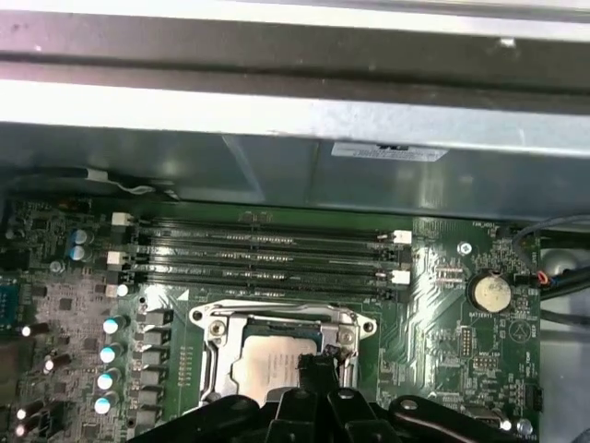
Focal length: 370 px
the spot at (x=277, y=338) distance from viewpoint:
194 millimeters
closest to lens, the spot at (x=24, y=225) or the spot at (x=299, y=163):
the spot at (x=299, y=163)
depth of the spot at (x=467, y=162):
106 millimeters
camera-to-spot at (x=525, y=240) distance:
206 millimeters
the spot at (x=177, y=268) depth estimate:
205 millimeters
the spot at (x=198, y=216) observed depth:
207 millimeters
